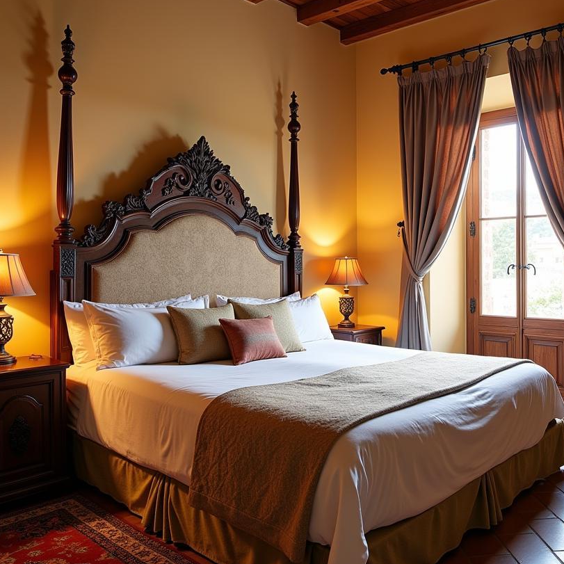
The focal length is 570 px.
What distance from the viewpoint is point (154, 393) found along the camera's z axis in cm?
270

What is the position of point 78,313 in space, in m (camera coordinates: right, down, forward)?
(-1.15, 0.18, 3.30)

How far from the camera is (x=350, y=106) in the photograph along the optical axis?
5373 mm

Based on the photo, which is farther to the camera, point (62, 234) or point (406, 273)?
point (406, 273)

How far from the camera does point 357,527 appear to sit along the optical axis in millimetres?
1832

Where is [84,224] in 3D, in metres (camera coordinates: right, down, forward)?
(-1.20, -0.35, 3.56)

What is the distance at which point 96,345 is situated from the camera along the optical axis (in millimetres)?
3223

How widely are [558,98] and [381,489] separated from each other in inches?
131

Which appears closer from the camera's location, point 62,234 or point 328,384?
point 328,384

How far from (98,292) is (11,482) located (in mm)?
1119

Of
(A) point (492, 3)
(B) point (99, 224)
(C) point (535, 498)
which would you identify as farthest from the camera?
(A) point (492, 3)

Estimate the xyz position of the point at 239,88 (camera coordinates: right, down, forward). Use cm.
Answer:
(-33, -149, 443)

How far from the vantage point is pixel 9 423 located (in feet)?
9.37

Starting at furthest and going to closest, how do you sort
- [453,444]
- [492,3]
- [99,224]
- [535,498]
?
[492,3] > [99,224] > [535,498] > [453,444]

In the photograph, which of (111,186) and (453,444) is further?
(111,186)

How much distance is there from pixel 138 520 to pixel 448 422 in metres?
1.53

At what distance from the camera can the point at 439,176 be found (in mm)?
4688

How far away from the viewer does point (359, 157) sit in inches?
213

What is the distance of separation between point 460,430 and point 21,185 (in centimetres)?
269

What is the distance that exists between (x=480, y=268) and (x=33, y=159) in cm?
366

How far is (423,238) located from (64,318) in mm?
2860

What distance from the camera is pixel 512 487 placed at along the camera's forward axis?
2.81 metres

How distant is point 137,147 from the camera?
3809 mm
